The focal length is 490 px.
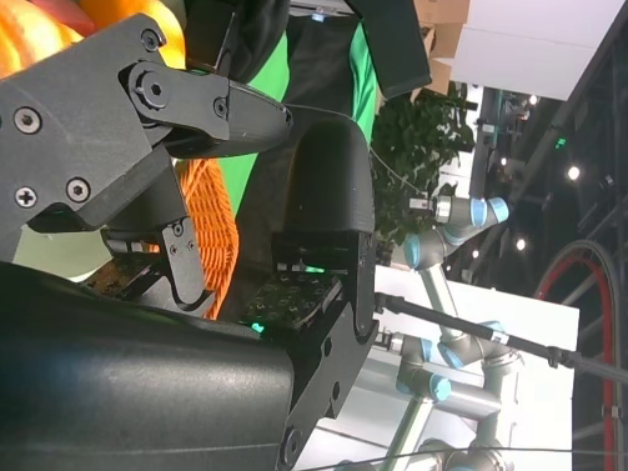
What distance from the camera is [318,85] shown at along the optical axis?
1.206 metres

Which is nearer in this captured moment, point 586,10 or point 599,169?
point 586,10

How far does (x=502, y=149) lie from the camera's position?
580.9 centimetres

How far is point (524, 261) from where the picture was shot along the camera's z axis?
569.1 centimetres

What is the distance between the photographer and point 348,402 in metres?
1.967

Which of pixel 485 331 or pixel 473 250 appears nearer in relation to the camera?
pixel 485 331

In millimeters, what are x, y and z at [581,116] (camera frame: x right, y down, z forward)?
(2992, -1330, 5519)

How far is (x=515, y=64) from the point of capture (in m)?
2.653

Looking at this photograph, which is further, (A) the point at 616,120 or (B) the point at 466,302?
(A) the point at 616,120

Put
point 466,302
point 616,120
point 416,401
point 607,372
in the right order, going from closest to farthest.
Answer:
point 607,372
point 416,401
point 466,302
point 616,120

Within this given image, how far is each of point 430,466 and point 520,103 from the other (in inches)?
205.16

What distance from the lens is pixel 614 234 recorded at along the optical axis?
4.517 metres

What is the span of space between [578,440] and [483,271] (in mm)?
2005

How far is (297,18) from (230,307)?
83.1 cm

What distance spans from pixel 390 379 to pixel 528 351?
2.817 ft

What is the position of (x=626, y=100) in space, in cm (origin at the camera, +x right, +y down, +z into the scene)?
(287.6, -124.4, 454.6)

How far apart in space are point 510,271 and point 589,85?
2.173m

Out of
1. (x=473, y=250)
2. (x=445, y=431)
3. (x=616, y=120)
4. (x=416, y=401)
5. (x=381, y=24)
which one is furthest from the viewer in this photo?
(x=473, y=250)

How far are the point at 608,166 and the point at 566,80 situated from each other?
2591 mm

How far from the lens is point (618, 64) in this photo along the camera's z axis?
4804 mm

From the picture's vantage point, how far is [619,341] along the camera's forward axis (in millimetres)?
3922

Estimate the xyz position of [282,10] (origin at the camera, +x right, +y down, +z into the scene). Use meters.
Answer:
(-0.021, -0.152, 0.328)

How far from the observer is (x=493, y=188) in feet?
18.952
